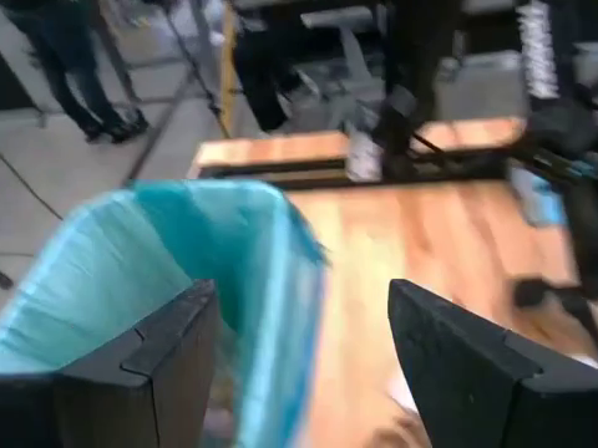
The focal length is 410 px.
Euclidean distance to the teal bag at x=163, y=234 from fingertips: 10 in
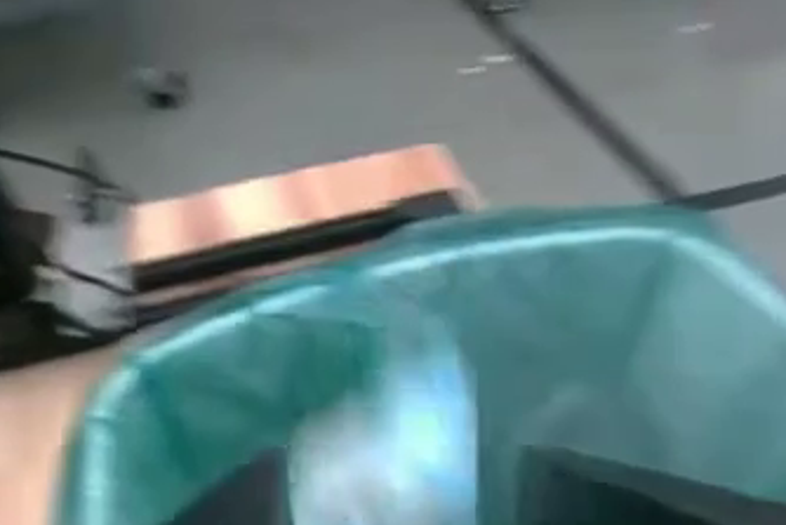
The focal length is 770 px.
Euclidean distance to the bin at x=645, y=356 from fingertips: 5 in
